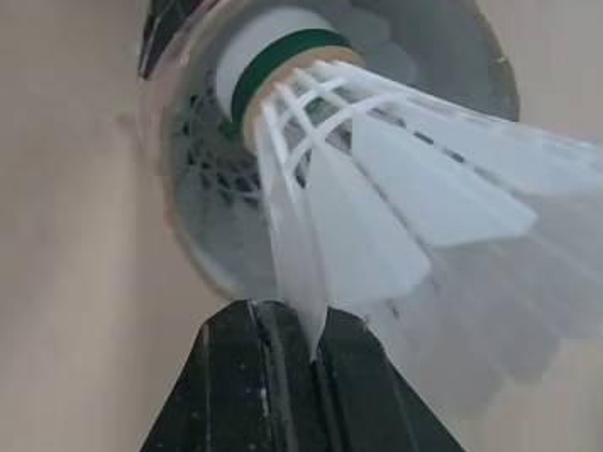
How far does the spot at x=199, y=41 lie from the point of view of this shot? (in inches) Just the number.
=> 5.3
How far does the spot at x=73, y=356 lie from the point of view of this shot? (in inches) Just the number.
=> 7.8
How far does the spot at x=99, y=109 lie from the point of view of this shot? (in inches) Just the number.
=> 9.3
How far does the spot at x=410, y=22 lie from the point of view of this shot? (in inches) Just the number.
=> 6.3
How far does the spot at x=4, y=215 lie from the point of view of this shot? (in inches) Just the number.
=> 7.8
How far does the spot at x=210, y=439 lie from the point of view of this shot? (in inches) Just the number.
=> 2.4
